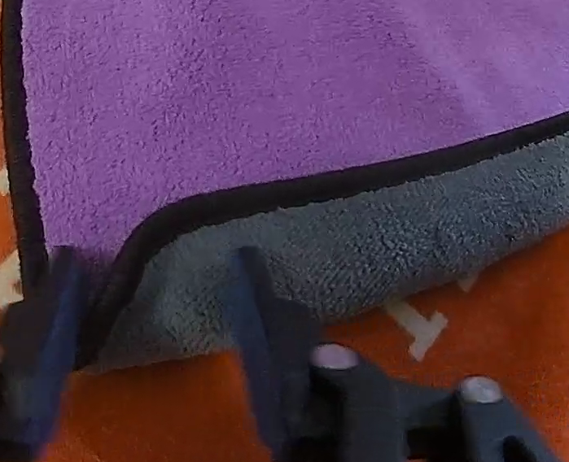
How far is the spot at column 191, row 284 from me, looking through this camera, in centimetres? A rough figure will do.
12cm
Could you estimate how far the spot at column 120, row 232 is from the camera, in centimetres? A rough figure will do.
13cm
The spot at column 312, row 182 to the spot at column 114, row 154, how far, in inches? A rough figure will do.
2in
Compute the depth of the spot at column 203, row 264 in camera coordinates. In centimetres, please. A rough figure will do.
12cm
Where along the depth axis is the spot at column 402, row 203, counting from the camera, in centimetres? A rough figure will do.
14cm
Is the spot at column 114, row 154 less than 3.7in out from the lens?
no
